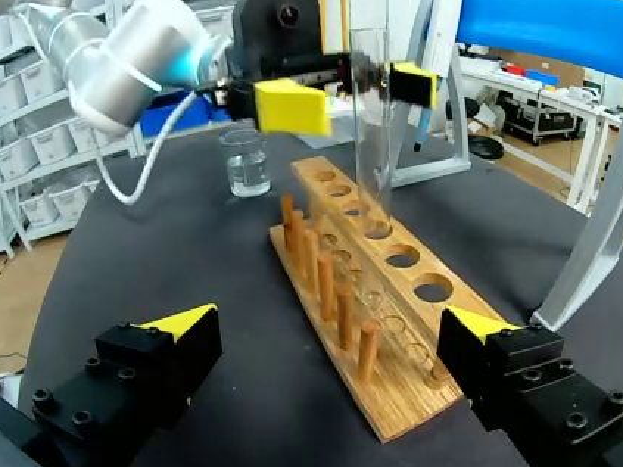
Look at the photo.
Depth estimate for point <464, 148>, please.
Approximately 16.8 inches.

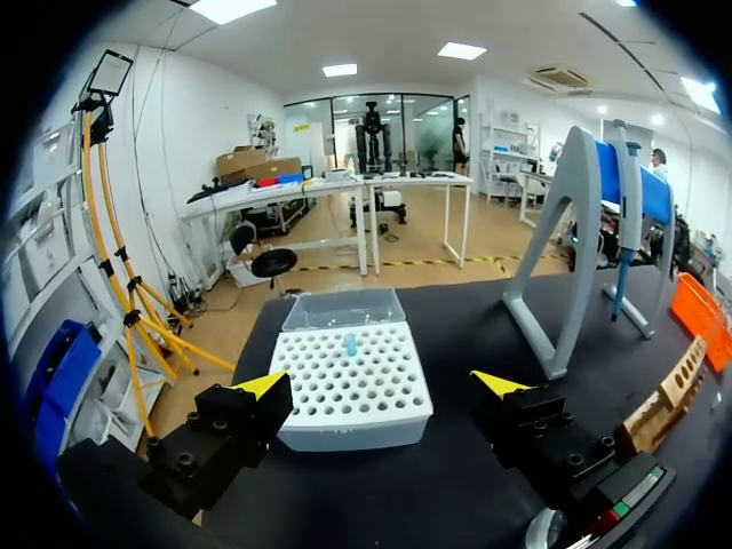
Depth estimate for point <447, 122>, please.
Approximately 179.9 inches.

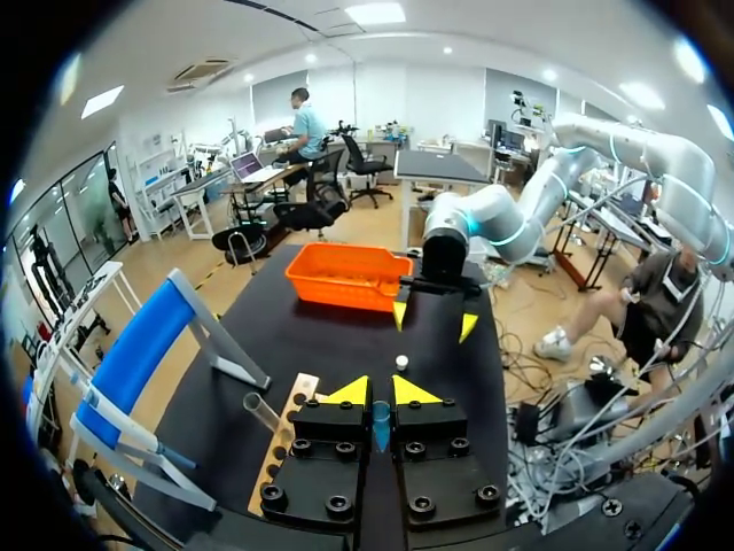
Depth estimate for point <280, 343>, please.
Approximately 19.9 inches.

